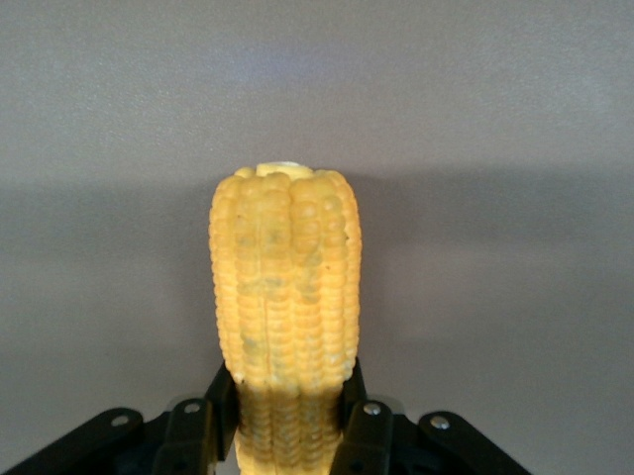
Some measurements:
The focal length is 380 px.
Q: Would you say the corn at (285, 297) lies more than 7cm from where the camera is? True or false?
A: true
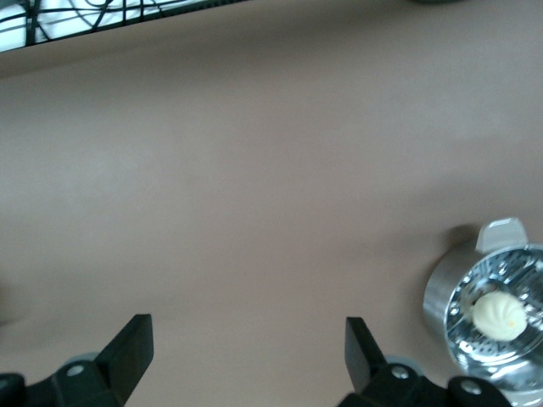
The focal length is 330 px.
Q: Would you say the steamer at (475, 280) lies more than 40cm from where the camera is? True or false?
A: true
